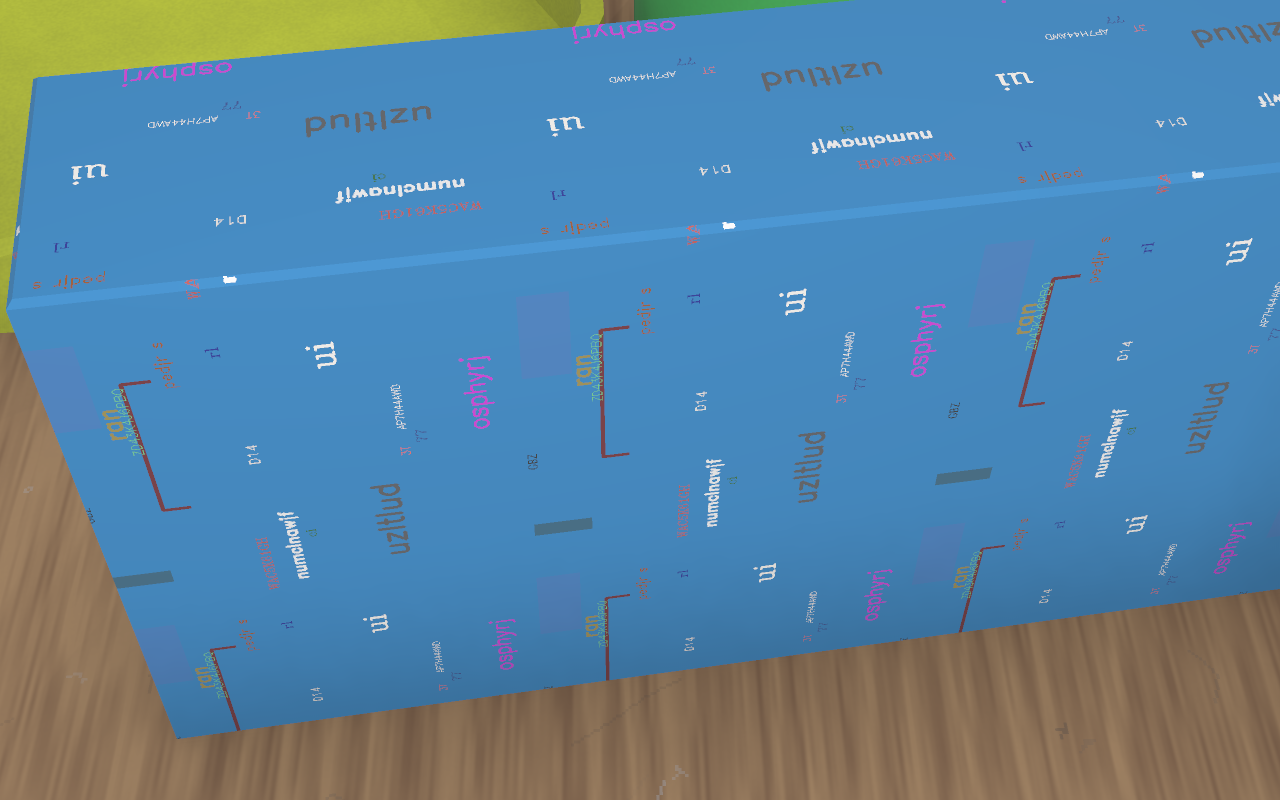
**If you stretched a string from the point at (1099,294) straight to the point at (545,582), how long would it be? [inches] Use a full sentence.**
As the crow flies, the point at (1099,294) to the point at (545,582) is 3.3 inches.

**distance from camera to the point at (908,162)? [inches] Use a full sentence.**
The z-distance from the camera to the point at (908,162) is 7.7 inches.

**i need the depth for the point at (1099,294)
[inches] Use a full sentence.**
Seen from the camera, the point at (1099,294) lies at a depth of 8.1 inches.

**Can you tell me which is farther away, the point at (715,787) or the point at (288,490)? Use a full sentence.**
As for the point at (715,787) and the point at (288,490), the farther away is the point at (715,787).

**What's the distance to the point at (1067,98) from the camera position? [inches] Tell me briefly.**
The depth of the point at (1067,98) is 8.0 inches.

